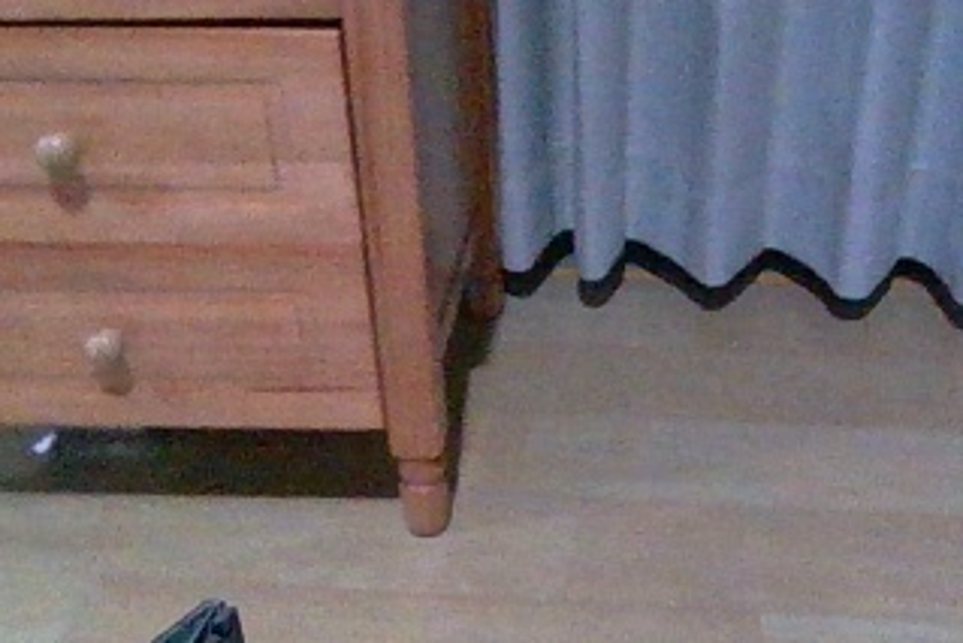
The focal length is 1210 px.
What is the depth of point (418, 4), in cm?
77.9
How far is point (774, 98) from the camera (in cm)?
113.7
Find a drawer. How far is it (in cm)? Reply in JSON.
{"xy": [46, 137], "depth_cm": 77.4}
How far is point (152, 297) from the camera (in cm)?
82.5
